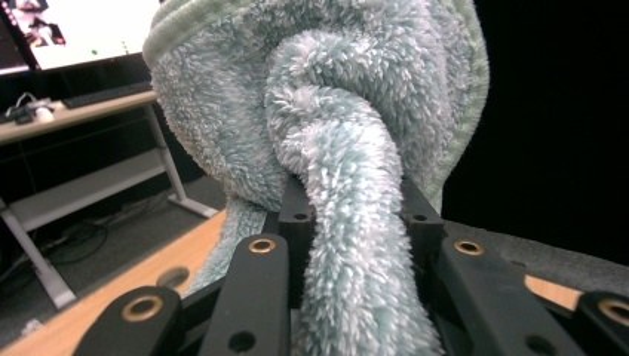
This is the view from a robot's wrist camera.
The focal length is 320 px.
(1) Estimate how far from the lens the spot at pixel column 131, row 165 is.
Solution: Around 1.76 m.
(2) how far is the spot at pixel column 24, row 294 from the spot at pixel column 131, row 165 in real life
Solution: The distance is about 0.74 m.
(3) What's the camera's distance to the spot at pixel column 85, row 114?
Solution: It's 1.24 m away.
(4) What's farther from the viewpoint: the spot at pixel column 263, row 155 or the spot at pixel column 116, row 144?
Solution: That would be the spot at pixel column 116, row 144.
